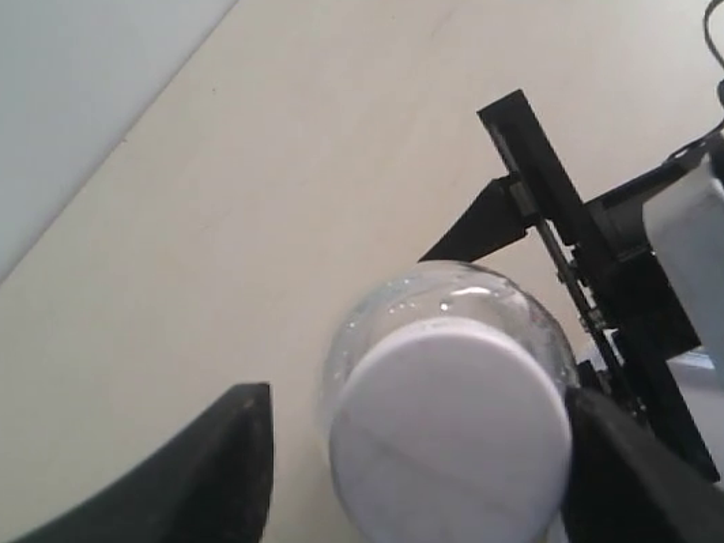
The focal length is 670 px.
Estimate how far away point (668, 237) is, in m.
0.173
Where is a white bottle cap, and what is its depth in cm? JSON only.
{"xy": [452, 436], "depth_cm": 9.7}
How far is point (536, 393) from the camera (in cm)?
9.7
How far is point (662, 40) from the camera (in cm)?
42.4
